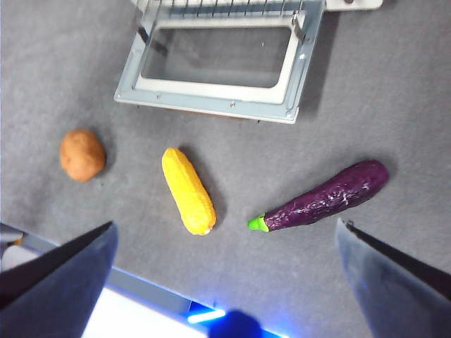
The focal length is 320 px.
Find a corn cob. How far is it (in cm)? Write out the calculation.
Location: (188, 191)
Edges: (171, 147), (206, 234)
Apparent size = √((206 - 171)² + (234 - 147)²) = 94 px
Real size ≈ 13.3 cm
Depth = focal length × real size / apparent size = 320 × 13.3 / 94 = 45.3 cm
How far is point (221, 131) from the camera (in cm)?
46.2
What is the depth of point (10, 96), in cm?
68.0
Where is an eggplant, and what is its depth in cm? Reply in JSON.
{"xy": [328, 196], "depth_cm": 35.7}
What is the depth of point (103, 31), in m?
0.609
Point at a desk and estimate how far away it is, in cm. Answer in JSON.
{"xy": [394, 106], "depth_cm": 37.5}
